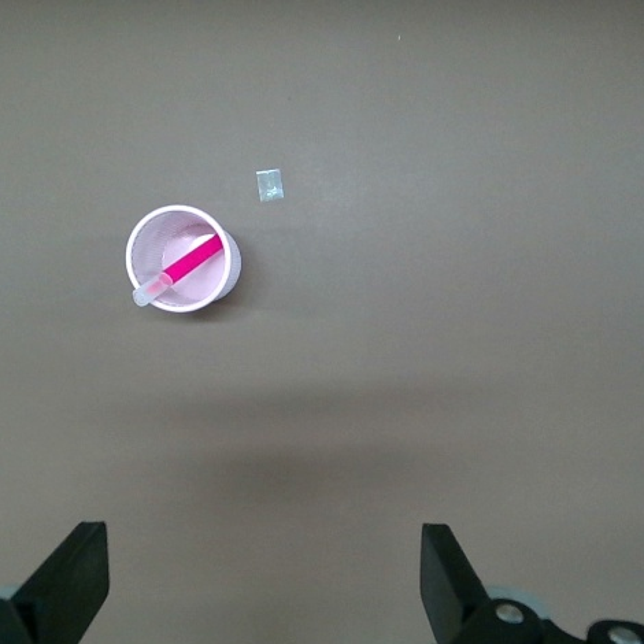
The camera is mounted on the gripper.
Operator: What lateral offset do the fingertips have to make up to be aligned with the pink marker in millimeters?
Robot: 78 mm to the left.
Operator: Measured only along the gripper's pointing direction, how far away from the fingertips is the pink marker in millimeters?
Robot: 341 mm.
Operator: In its own camera frame, must the tool tip rise or drop to point straight at the pink marker?
Robot: Up.
